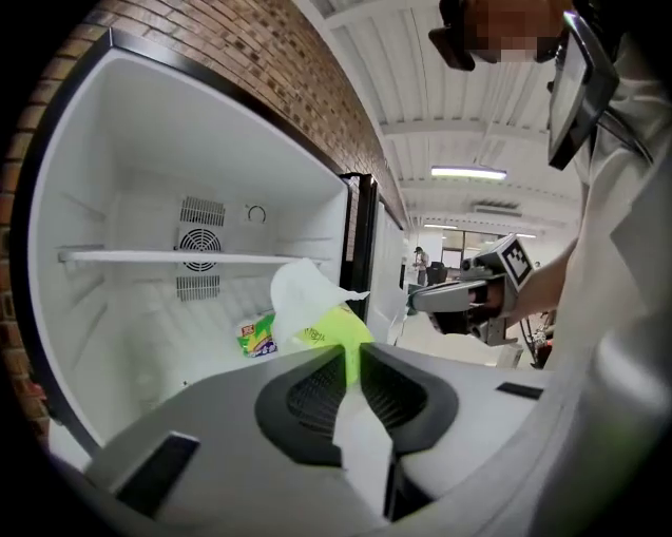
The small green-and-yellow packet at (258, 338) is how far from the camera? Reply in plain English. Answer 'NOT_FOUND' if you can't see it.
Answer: The range from the camera to the small green-and-yellow packet at (258, 338) is 35.3 centimetres.
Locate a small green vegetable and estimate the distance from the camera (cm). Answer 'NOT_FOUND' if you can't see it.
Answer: NOT_FOUND
